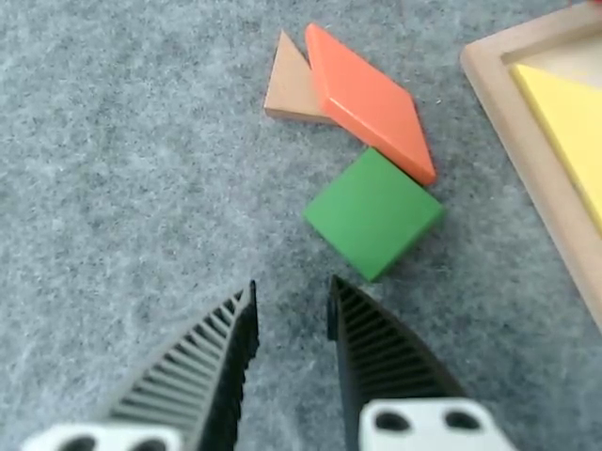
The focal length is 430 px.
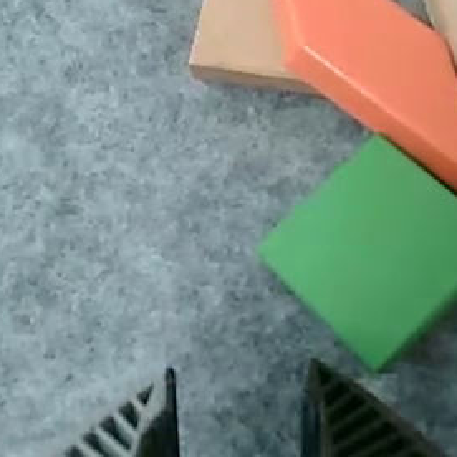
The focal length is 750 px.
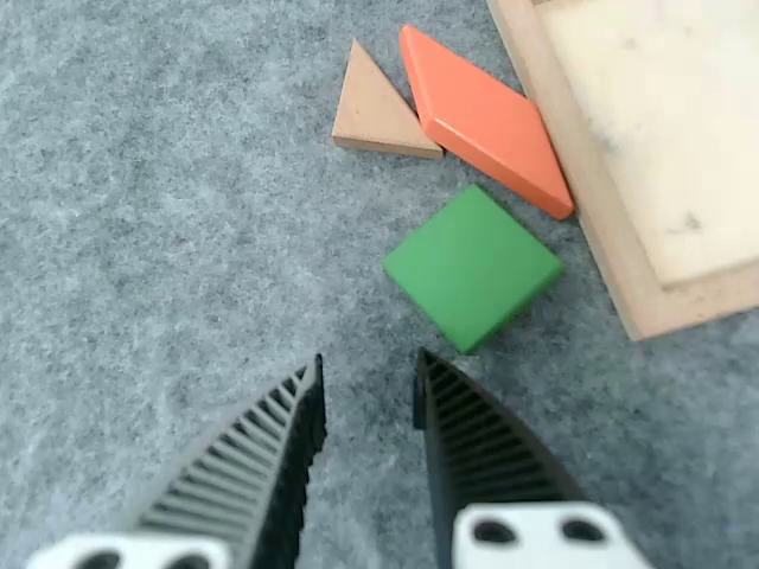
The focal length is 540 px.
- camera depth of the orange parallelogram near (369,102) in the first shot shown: 149 mm
